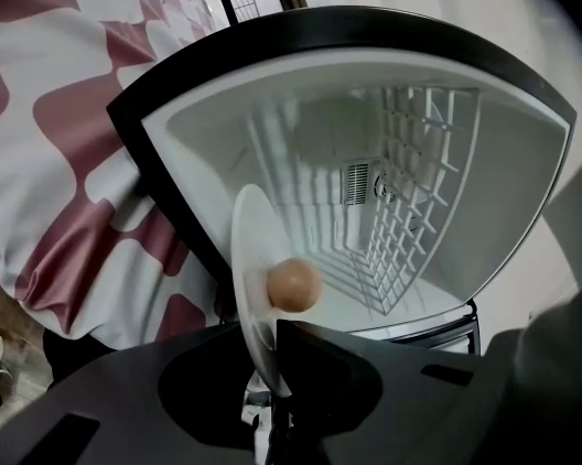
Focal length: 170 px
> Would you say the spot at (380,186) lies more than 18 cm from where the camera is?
yes
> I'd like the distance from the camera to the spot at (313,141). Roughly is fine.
26 cm
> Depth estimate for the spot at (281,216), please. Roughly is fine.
36 cm
